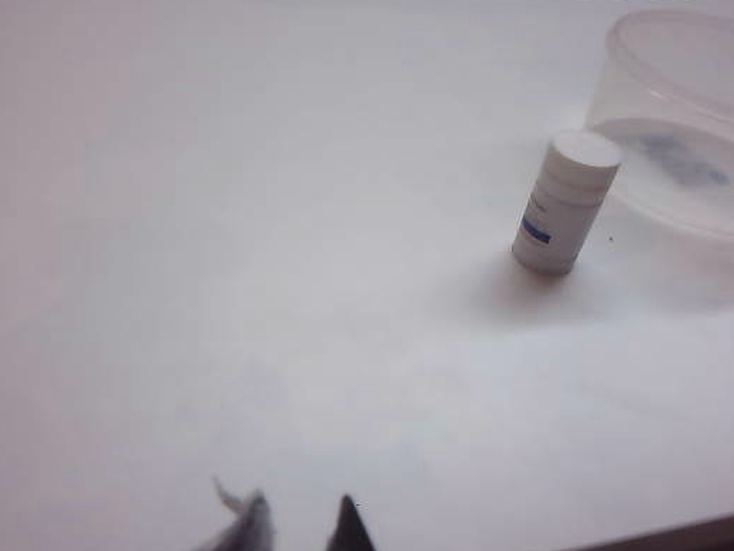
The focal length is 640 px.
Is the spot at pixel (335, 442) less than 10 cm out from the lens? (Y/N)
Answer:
N
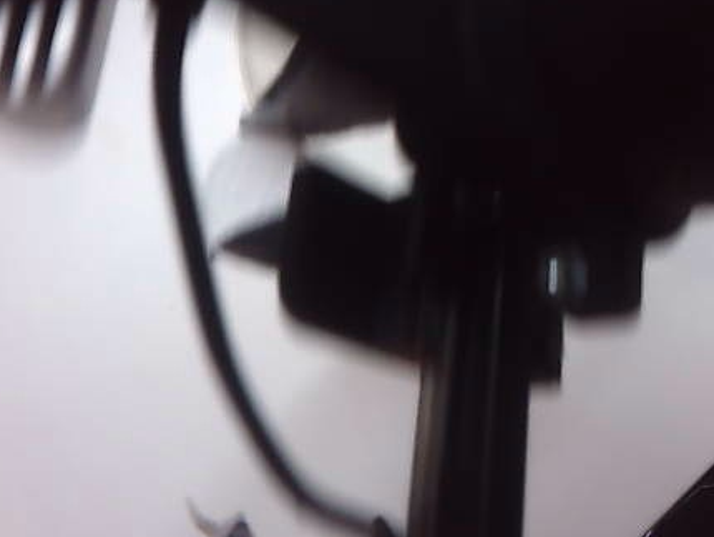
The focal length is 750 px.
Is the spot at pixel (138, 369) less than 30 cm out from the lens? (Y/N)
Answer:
N
